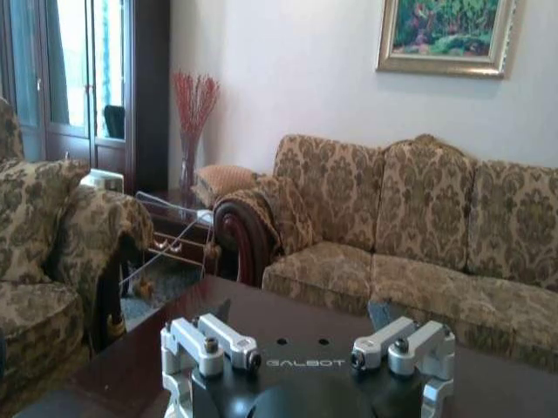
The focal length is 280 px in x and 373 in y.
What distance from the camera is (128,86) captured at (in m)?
2.241

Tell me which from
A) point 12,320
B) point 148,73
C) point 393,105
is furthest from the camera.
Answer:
point 148,73

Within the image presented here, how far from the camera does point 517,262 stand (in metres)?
1.608

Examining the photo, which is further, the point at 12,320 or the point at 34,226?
the point at 34,226

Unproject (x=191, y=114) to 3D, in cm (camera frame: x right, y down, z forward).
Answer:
(-76.6, -62.2, 237.2)

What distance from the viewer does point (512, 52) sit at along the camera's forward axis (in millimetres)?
1842

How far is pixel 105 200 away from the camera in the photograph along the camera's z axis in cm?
116.3

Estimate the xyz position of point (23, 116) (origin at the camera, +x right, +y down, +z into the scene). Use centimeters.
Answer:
(-247.7, -69.6, 269.3)

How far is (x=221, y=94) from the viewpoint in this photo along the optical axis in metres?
2.466

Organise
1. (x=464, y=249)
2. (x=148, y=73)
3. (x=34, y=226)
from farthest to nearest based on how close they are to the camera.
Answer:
(x=148, y=73)
(x=464, y=249)
(x=34, y=226)

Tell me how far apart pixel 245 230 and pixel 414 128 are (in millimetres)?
1385

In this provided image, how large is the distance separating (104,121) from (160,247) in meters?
1.235

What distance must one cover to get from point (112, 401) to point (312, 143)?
66.43 inches

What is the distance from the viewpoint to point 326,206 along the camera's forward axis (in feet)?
6.351

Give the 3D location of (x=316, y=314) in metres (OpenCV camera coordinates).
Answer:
(0.113, 0.251, 0.937)

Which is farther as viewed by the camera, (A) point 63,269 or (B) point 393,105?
(B) point 393,105

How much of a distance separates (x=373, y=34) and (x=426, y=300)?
1516mm

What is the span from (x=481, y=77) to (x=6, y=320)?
257.5 centimetres

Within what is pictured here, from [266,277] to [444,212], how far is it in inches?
45.32

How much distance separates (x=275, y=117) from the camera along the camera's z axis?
2345mm

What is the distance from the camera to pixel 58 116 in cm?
253.7

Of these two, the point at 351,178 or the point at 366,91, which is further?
the point at 366,91

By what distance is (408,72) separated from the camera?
2039 mm
